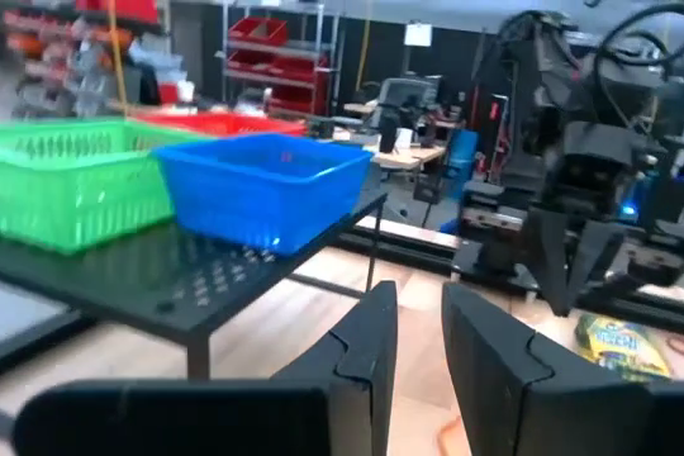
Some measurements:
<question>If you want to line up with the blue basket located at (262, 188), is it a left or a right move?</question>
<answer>From what I can see, left.</answer>
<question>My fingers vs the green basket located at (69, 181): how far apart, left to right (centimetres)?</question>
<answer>For the green basket located at (69, 181): 18.0 centimetres left.</answer>
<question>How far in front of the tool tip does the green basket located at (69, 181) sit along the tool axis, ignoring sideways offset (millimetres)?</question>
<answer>Still 118 millimetres.</answer>
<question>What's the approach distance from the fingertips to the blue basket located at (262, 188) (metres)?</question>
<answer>Looks like 0.148 metres.</answer>
